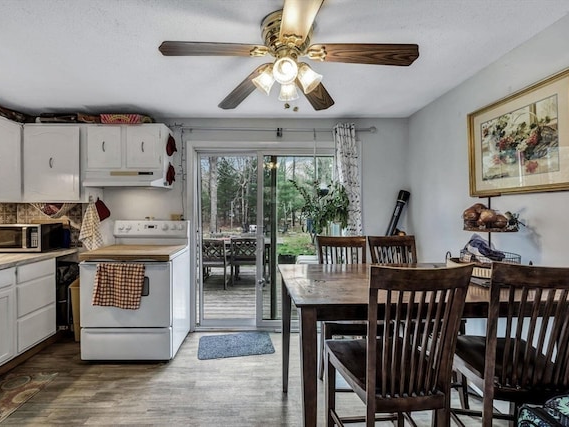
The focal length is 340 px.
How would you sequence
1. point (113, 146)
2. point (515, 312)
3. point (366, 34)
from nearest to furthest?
point (515, 312) < point (366, 34) < point (113, 146)

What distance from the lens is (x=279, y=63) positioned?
1.65 metres

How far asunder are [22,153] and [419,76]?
11.8ft

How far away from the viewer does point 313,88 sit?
1821mm

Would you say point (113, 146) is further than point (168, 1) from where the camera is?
Yes

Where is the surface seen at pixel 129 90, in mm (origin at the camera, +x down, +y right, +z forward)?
(-1014, -1278, 2819)

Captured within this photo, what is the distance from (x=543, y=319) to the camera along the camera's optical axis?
4.50ft

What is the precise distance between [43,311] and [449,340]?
3311mm

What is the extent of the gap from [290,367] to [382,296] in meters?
1.58

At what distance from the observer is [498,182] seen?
2.29 m

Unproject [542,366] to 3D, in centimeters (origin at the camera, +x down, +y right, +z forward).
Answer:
(63, 107, 144)

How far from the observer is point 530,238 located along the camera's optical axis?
2.03m

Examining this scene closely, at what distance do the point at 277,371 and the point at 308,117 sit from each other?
2499mm

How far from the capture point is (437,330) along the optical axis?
138 centimetres

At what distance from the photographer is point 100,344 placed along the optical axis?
287cm

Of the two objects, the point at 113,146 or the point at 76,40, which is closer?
the point at 76,40

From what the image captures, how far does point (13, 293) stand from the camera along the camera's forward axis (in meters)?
2.70

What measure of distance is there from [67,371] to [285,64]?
2.90 metres

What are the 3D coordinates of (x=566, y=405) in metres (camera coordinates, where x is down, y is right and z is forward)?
(0.72, 1.06, 1.31)

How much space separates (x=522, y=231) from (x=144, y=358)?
116 inches

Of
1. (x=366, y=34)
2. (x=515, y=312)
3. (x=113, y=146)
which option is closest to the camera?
(x=515, y=312)

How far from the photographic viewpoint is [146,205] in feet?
11.9

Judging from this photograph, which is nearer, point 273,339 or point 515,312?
point 515,312
